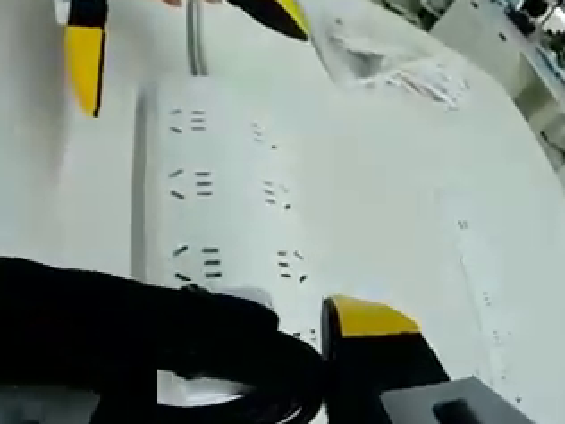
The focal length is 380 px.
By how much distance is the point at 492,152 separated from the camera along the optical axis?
0.534 metres

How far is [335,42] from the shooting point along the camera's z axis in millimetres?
434

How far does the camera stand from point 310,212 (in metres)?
0.280

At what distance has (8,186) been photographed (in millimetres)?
167

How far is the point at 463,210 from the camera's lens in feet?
1.291

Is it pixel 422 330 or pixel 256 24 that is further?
pixel 256 24

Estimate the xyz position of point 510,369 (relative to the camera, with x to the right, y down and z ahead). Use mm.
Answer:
(230, 170, 309)

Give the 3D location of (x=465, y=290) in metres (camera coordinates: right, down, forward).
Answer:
(0.174, 0.081, 0.327)

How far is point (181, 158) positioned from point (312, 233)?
4.31 inches

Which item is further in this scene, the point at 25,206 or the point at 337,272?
the point at 337,272

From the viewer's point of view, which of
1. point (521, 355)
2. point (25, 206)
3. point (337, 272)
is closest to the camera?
point (25, 206)

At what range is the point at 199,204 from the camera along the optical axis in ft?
0.653

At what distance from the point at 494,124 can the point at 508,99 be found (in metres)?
0.295

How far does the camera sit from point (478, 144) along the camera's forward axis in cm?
51.6

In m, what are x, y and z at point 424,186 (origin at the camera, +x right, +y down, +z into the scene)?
(0.148, -0.021, 0.374)

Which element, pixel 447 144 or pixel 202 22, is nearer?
pixel 202 22

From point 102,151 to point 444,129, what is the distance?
0.426 m

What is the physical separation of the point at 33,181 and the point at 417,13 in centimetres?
346.3

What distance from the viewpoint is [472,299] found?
0.327 m

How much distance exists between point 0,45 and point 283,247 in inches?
9.42

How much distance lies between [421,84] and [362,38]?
10.6 cm

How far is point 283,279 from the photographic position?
7.74 inches

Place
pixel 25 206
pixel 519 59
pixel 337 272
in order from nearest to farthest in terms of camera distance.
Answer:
1. pixel 25 206
2. pixel 337 272
3. pixel 519 59
